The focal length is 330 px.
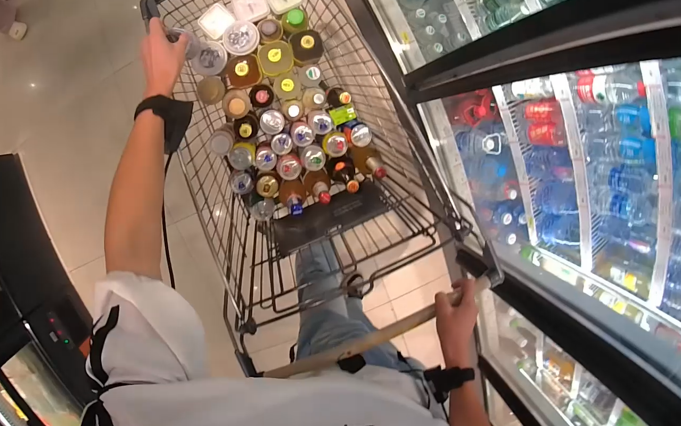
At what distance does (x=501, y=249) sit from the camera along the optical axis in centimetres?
107.5

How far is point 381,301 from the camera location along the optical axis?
1531mm

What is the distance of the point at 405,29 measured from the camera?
3.074 feet

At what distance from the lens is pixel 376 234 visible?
49.66 inches

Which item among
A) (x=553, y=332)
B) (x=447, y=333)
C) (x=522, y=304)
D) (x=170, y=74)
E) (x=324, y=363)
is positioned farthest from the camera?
(x=522, y=304)

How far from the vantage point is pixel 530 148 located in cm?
88.0

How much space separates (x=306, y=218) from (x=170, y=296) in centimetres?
53.6

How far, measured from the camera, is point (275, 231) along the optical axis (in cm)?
80.4

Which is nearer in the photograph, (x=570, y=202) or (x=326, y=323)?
(x=326, y=323)

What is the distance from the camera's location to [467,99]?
104.5 centimetres

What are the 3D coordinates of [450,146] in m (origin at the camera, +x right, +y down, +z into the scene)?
(0.378, -0.219, 1.059)

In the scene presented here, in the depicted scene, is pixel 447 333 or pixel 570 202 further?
pixel 570 202

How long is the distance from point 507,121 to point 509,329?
2.859ft

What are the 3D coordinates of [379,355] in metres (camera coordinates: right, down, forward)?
(0.080, 0.274, 0.587)

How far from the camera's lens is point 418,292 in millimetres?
1537

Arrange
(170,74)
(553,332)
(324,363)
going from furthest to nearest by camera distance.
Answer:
(553,332)
(324,363)
(170,74)

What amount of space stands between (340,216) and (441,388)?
435mm

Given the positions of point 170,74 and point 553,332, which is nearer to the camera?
point 170,74

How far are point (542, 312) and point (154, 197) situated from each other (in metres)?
0.88

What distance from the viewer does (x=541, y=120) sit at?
754 millimetres

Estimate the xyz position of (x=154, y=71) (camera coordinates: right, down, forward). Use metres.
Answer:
(-0.268, -0.205, 0.388)

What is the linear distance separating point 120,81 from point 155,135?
4.063 feet

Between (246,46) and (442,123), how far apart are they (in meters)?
0.68
